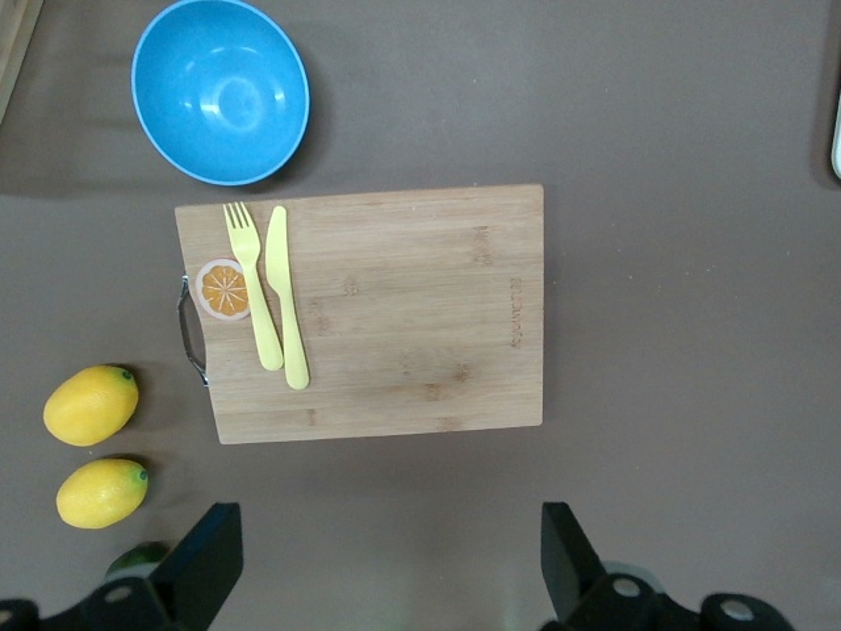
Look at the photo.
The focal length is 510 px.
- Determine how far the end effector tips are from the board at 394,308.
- Close to 32.3 centimetres.
